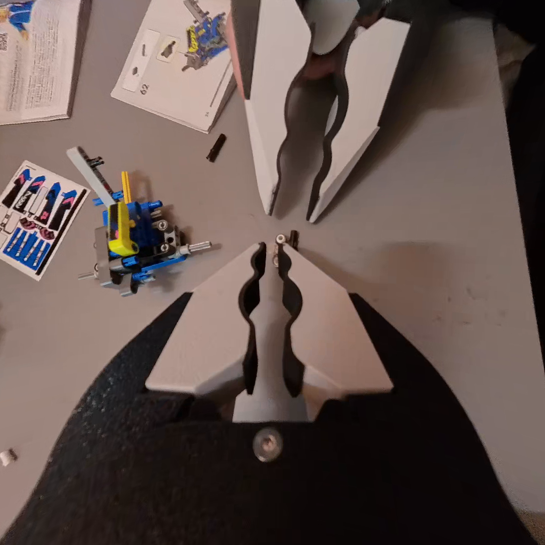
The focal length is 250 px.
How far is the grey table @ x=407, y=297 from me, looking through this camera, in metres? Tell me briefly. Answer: Close to 0.162m.
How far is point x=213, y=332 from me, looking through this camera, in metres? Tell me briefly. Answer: Close to 0.080m.
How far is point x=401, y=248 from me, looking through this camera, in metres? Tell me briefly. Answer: Close to 0.167m.
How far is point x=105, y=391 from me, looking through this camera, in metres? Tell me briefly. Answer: Close to 0.063m.
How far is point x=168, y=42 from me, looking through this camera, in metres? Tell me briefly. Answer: Close to 0.212m.
